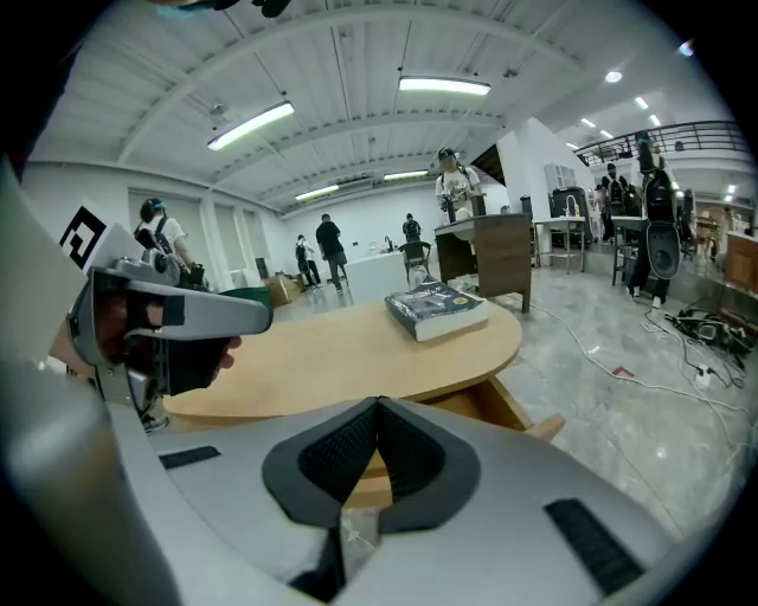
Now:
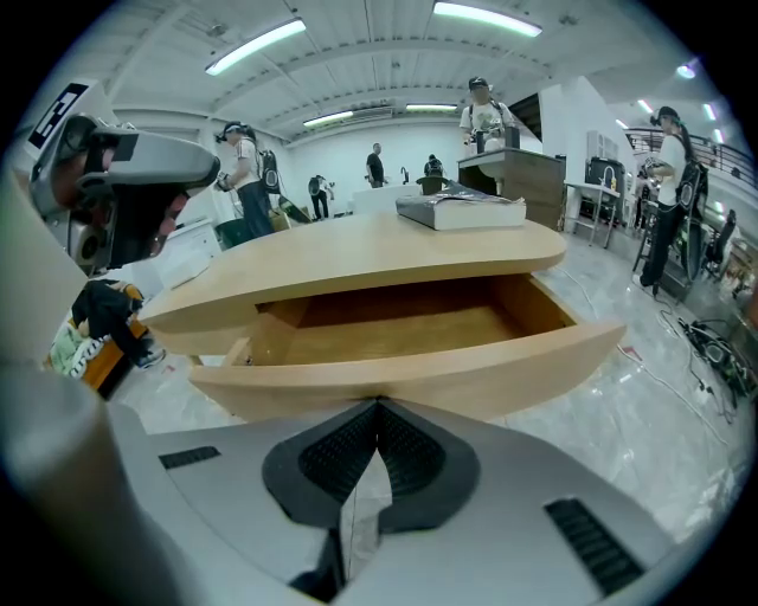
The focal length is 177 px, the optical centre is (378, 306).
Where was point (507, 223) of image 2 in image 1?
[475, 320]
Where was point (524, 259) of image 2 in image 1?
[485, 373]
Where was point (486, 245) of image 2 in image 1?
[454, 359]
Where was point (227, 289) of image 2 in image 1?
[268, 403]
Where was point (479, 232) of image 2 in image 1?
[451, 340]
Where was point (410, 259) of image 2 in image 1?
[402, 384]
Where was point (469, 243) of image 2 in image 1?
[443, 358]
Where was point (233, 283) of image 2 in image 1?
[270, 396]
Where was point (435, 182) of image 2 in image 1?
[415, 248]
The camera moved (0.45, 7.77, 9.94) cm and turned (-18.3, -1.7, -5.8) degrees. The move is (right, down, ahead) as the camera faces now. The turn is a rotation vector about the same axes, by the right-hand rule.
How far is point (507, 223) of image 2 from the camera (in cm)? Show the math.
In image 1: (475, 320)
Lens distortion: too large to triangulate
Estimated depth ≈ 23.3 cm
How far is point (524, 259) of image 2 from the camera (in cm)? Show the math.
In image 1: (485, 373)
Lens distortion: too large to triangulate
Estimated depth ≈ 13.7 cm
